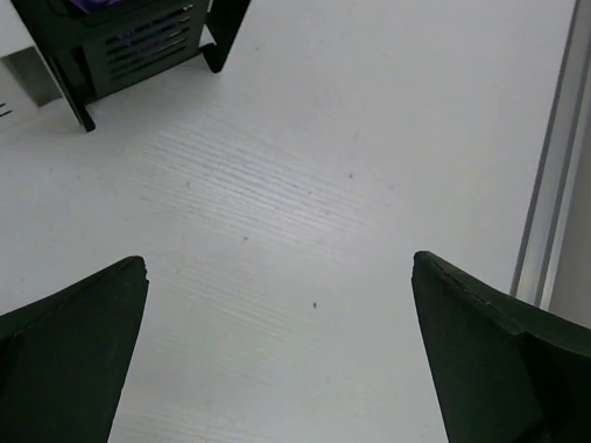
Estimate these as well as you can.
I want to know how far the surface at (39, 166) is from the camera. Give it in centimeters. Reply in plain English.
Along the camera's viewing axis, the surface at (39, 166) is 30.0 centimeters out.
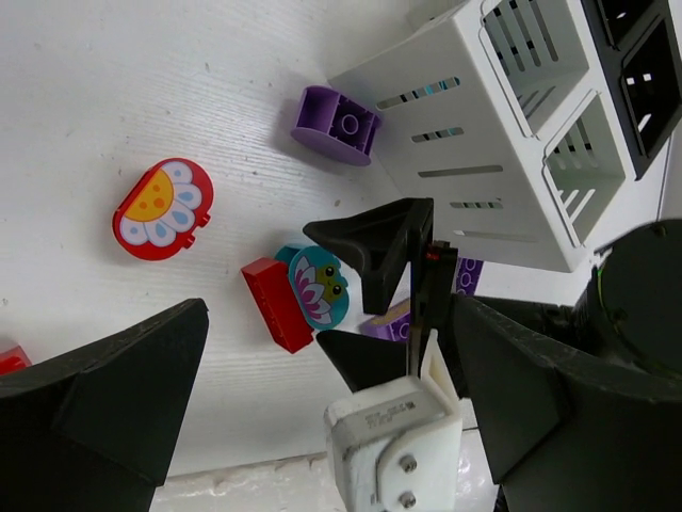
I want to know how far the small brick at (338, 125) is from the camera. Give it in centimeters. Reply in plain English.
Along the camera's viewing axis, the small brick at (338, 125) is 28.0 centimeters out.
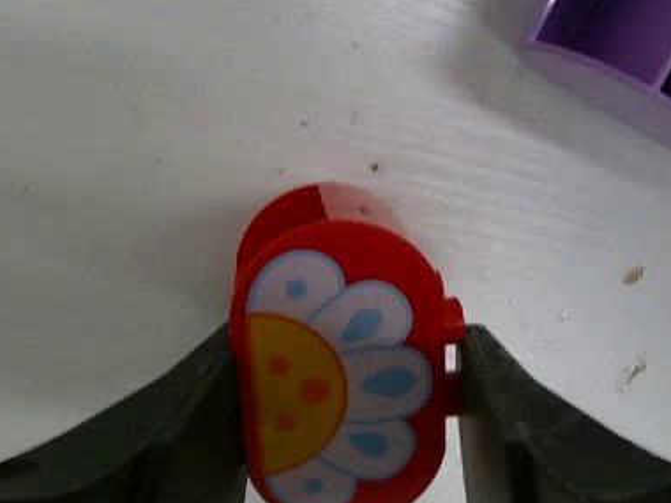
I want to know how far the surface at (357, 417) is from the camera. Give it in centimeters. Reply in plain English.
Along the camera's viewing axis, the surface at (357, 417) is 12.2 centimeters out.
